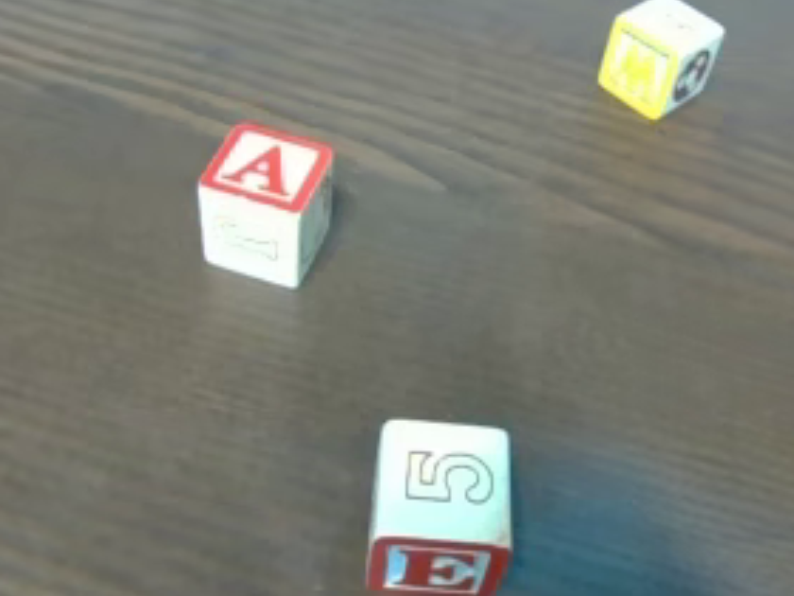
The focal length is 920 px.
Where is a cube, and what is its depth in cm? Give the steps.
Location: (265, 185)
Edge pixels: (245, 272), (283, 136)
Apparent span = sqrt((283 - 245)^2 + (272 - 136)^2) = 141 px
Actual span ≈ 4.0 cm
Distance = focal length * actual span / apparent span = 920 * 4.0 / 141 = 26.1 cm
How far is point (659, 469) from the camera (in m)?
0.253
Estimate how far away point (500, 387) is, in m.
0.262
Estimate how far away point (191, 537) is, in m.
0.221
